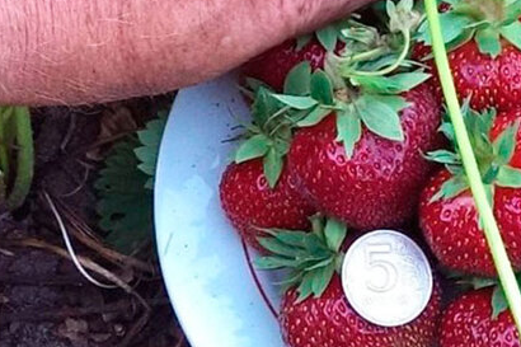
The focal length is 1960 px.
**Question:** Tell me if the silver coin @ [386, 277] is wider than 5 centimetres. Format: JSON
**Answer:** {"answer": false}

**Question:** What's the depth of the ripe red strawberry @ [338, 320] in this frame? [centimeters] No need to be exact. Format: JSON
**Answer:** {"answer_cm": 52}

